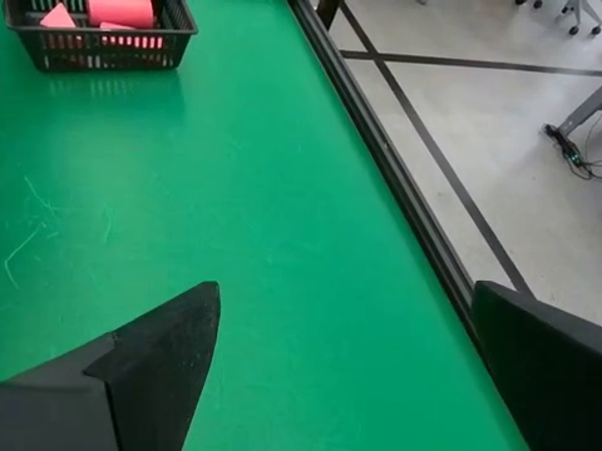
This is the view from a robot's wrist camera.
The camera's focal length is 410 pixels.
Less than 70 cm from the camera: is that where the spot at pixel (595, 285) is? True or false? false
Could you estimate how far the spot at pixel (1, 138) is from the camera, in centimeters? roughly 32.5 cm
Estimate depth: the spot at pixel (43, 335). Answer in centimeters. roughly 25.9 cm
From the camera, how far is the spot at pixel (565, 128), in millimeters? roughly 2387 mm
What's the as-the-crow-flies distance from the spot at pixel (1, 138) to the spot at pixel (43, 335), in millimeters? roughly 170 mm
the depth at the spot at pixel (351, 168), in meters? roughly 0.430 m
